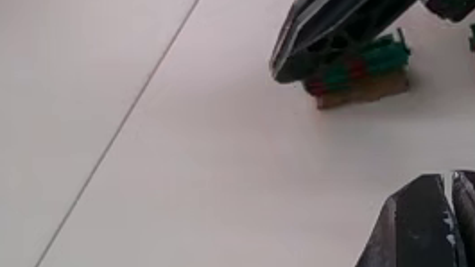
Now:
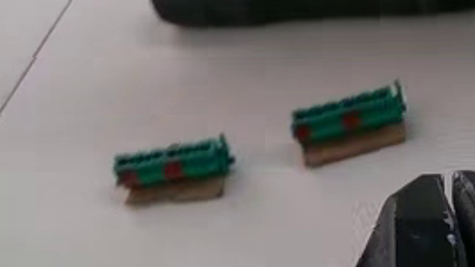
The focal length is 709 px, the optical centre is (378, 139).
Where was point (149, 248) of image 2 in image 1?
[329, 145]
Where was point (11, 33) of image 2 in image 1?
out of view
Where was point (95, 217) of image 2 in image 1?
[278, 114]
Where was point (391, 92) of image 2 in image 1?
out of view
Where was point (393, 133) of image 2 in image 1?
out of view
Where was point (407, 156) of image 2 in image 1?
out of view
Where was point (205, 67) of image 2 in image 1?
out of view
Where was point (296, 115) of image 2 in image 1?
out of view
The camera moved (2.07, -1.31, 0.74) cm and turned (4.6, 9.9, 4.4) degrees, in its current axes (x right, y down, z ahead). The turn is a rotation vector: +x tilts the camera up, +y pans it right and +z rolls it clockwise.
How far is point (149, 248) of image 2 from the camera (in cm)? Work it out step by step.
Same point in image 1: (329, 145)
Lens distortion: small
Corrected for the turn = (329, 145) rotated by (-4.6, -9.9, -4.4) degrees = (206, 212)
Parallax in x = 206 - 149 = 57 px
Pixels from centre = 206 - 378 = -172 px
Depth = (focal length · move right - pixels from centre · move ahead) / parallax = (709 · 2.07 - (-172) · 0.74) / 57 = (1467.63 - (-127.28)) / 57 = 1594.91 / 57 = 28.0 cm
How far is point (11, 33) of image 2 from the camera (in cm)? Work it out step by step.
Same point in image 1: out of view, so can't triangulate
Depth by eye ≈ 40.1 cm
